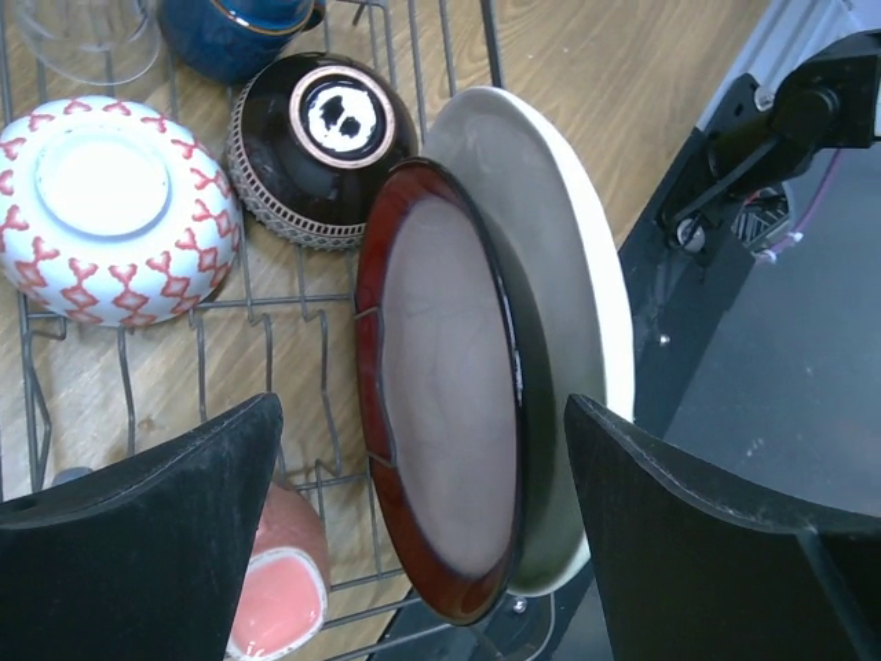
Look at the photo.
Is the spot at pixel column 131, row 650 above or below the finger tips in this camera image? Below.
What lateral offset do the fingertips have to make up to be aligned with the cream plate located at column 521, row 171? 3.2 centimetres to the right.
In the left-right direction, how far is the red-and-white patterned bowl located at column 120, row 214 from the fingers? 13.4 centimetres to the left.
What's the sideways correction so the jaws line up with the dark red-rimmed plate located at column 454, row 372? 1.1 centimetres to the right.
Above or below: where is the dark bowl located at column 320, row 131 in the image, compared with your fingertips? Above.
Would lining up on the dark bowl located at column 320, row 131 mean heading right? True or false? False.
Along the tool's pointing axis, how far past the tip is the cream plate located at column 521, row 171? 7.7 centimetres.
